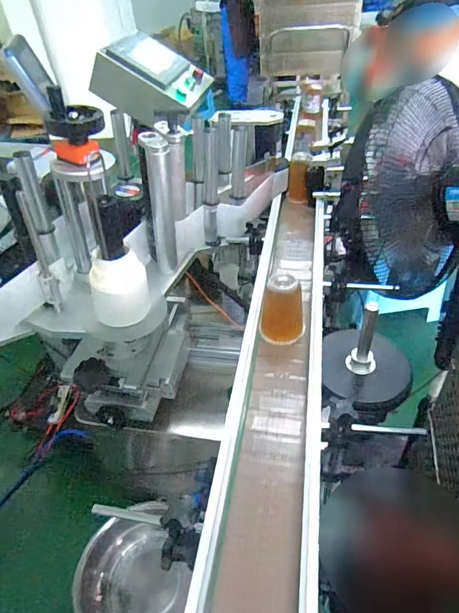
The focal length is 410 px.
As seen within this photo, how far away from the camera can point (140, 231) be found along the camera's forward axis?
0.900 metres

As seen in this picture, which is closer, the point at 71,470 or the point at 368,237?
the point at 368,237

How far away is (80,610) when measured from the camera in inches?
48.60

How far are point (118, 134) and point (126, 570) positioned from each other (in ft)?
4.271

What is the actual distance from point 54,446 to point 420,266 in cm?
146.7

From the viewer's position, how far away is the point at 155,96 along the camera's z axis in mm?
1070

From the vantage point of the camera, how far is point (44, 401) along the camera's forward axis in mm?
1808

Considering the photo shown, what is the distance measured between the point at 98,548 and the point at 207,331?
0.774 metres

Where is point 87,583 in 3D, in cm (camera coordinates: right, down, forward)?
(-43.8, 85.1, 126.0)

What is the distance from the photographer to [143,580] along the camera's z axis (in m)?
1.327

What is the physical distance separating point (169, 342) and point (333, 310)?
43.8 cm

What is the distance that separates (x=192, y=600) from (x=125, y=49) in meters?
1.163

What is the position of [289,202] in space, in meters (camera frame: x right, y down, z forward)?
(0.171, -0.297, 1.173)

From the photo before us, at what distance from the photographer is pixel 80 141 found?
0.695 meters

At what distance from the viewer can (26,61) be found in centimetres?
113.0

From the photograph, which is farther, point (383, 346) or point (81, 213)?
point (81, 213)

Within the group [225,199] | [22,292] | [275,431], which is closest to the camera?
[275,431]

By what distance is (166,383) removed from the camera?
1033 millimetres

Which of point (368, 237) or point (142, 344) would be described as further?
point (142, 344)

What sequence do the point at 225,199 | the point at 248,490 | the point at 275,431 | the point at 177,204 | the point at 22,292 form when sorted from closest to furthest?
the point at 248,490 < the point at 275,431 < the point at 22,292 < the point at 177,204 < the point at 225,199

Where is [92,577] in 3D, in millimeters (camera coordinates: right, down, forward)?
(-425, 842, 1274)

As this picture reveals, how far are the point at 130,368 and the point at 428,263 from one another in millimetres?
702

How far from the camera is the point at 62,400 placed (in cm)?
172.7
